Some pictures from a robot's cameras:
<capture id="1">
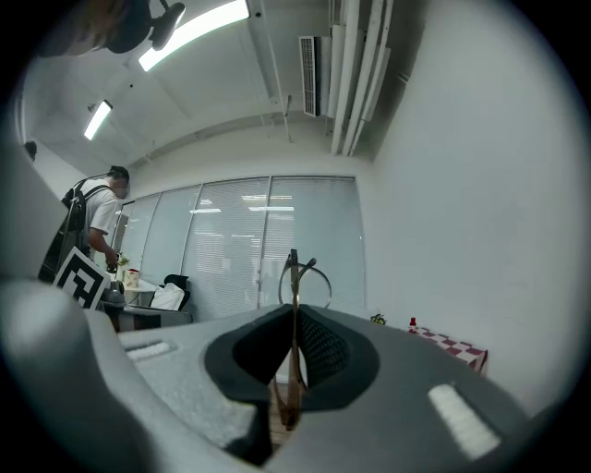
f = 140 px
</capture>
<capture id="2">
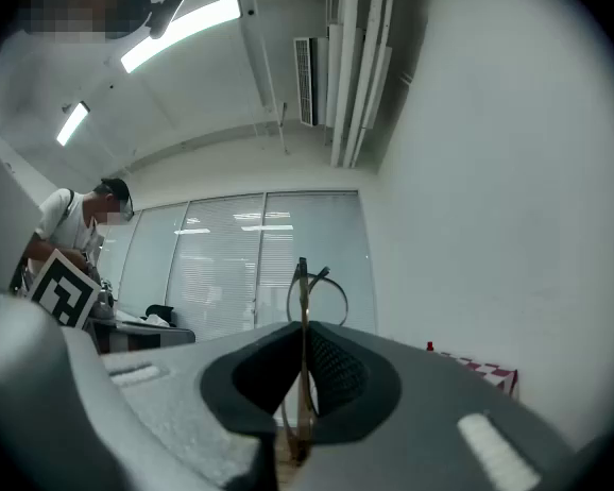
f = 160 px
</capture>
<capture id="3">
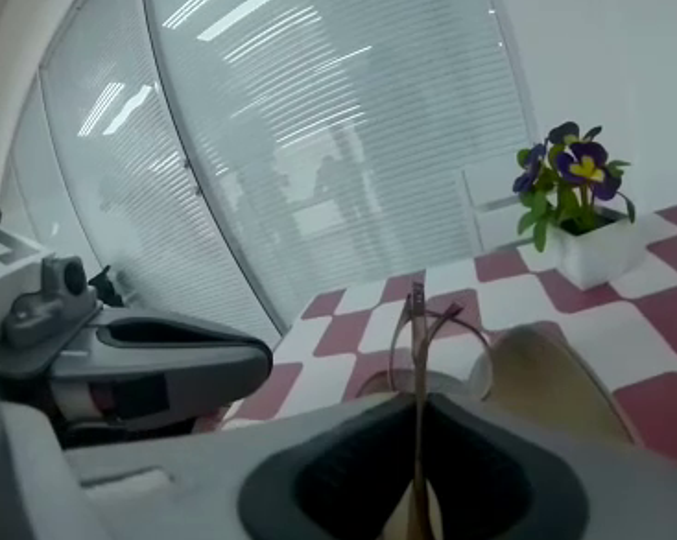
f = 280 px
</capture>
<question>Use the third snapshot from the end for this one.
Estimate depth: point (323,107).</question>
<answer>1.22 metres</answer>
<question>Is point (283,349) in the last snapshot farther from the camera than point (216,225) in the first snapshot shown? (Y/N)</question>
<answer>N</answer>
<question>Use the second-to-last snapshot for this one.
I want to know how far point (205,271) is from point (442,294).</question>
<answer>2.05 metres</answer>
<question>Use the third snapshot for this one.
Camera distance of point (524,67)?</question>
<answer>0.49 metres</answer>
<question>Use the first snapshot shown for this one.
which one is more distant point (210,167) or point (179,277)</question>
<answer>point (210,167)</answer>
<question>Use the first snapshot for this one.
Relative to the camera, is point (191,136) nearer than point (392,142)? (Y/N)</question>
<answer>N</answer>
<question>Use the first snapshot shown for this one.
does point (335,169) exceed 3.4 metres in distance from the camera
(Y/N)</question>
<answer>N</answer>
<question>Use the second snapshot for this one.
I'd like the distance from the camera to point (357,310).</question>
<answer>1.33 metres</answer>
